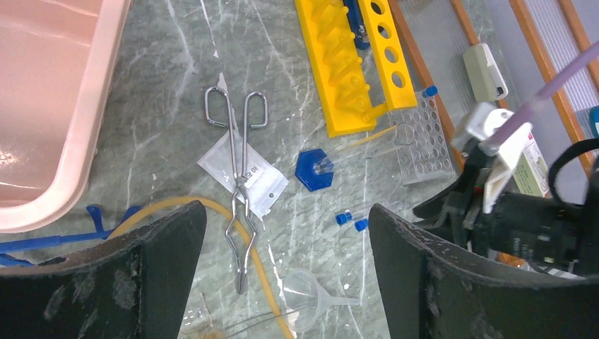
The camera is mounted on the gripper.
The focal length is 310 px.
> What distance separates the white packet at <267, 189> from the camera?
14.3 in
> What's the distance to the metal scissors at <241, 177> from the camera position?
13.9 in
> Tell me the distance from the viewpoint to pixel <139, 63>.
13.0 in
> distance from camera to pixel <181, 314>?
4.7 in
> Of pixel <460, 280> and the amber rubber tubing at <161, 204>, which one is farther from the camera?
the amber rubber tubing at <161, 204>
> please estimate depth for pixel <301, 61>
16.5 in
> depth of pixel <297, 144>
15.5 in
